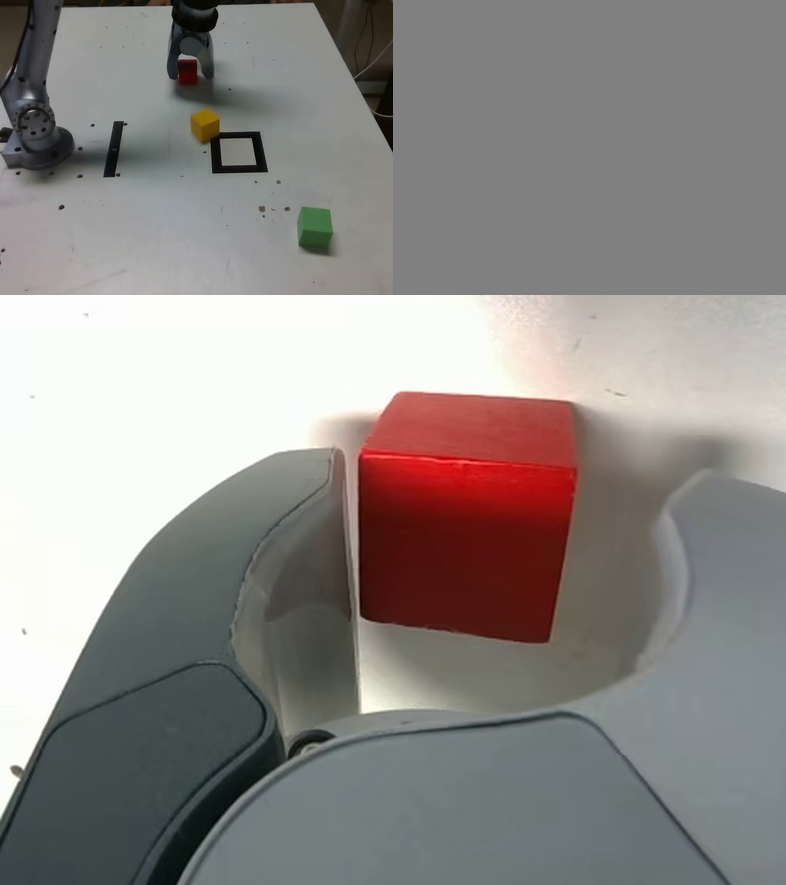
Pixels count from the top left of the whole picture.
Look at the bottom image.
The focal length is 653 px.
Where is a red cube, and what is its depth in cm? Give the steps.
Pixel: (467, 512)
Edge pixels: (358, 508), (571, 523)
Size in pixels = √((571 − 358)² + (523 − 508)²) = 214 px
Actual size ≈ 4.0 cm
Depth = focal length × actual size / size in pixels = 653 × 4.0 / 214 = 12.2 cm
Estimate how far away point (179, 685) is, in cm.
7.4
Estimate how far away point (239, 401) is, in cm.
16.9
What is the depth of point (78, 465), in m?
0.19
